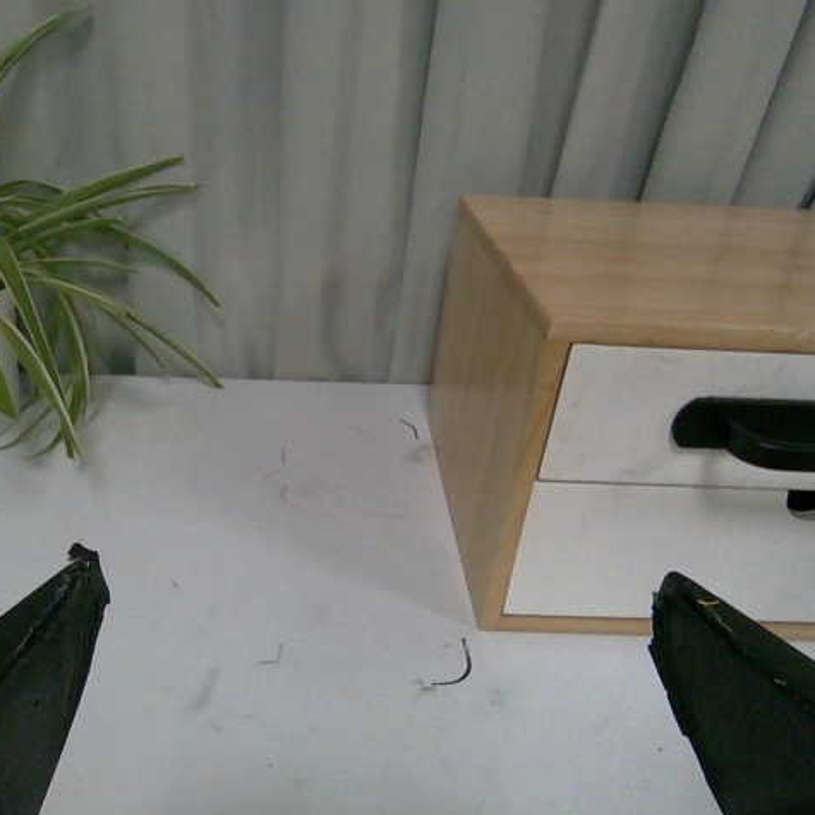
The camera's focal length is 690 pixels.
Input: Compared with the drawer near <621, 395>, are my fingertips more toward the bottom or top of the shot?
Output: The fingertips are closer to the bottom edge than the drawer near <621, 395>.
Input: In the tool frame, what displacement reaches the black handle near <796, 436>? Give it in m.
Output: Move the gripper 0.227 m to the right, 0.100 m down and 0.201 m forward.
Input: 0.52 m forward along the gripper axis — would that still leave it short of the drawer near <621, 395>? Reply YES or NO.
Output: NO.
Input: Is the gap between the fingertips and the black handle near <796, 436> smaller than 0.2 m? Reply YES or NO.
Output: NO.
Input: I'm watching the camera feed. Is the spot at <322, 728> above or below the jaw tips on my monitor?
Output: The spot at <322, 728> appears below the jaw tips in the shot.
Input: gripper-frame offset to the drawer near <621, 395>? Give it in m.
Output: The TCP reaches the drawer near <621, 395> after a tool-frame translation of 0.145 m to the right, 0.086 m down and 0.217 m forward.
